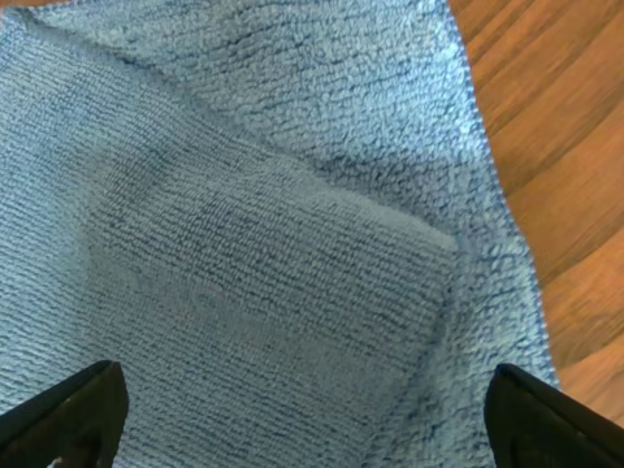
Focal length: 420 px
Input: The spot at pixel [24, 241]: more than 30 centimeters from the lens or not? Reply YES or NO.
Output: NO
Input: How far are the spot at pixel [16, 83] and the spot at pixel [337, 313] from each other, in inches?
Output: roughly 4.8 inches
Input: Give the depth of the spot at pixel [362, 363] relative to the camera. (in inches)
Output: 4.3 inches.
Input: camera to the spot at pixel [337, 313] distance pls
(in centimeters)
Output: I'd say 11.0 centimeters.
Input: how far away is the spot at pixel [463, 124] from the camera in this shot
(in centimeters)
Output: 11.6 centimeters.
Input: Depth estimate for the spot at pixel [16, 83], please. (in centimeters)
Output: Depth: 12.9 centimeters.
